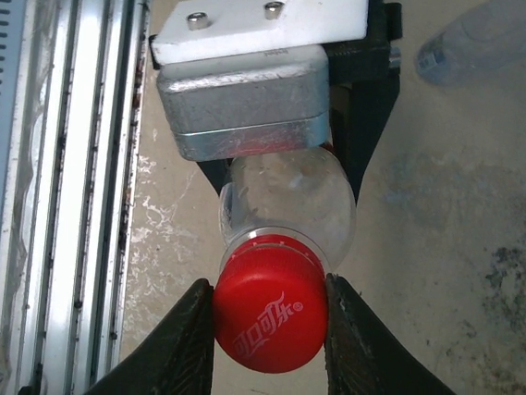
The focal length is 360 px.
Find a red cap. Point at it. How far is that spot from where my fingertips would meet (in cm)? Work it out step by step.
Where the fingertips would meet: pixel (269, 294), depth ≈ 9.6 cm
Red cap: pixel (270, 298), depth ≈ 8.8 cm
Forward = object depth - fingertip depth = 8.8 - 9.6 = -0.8 cm
Right of the fingertips ≈ 0.0 cm
Down from the fingertips ≈ -0.2 cm
Distance = √(forward² + right² + down²) = √((-0.8)² + 0.0² + (-0.2)²) = 0.8 cm
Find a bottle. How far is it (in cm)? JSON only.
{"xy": [513, 25], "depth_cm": 25.0}
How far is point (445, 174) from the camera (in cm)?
37.6
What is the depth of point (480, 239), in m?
0.38
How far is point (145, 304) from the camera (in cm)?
34.4
